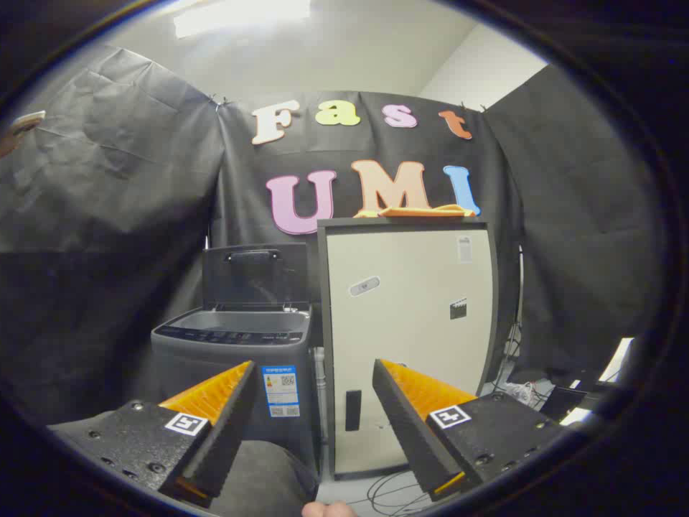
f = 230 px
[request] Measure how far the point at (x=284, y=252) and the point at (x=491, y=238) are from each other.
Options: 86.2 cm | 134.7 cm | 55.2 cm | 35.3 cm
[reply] 55.2 cm
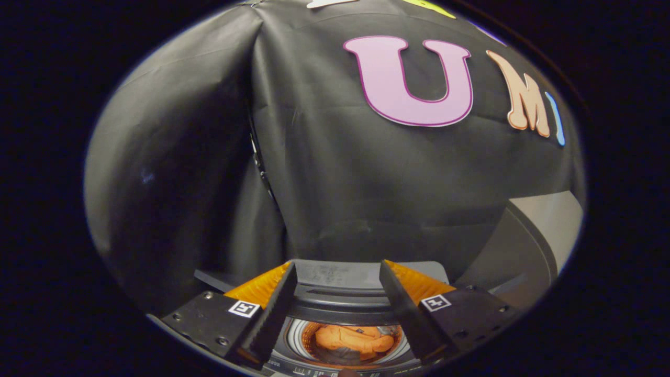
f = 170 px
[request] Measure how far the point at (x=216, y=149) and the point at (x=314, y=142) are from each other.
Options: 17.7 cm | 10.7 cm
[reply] 17.7 cm
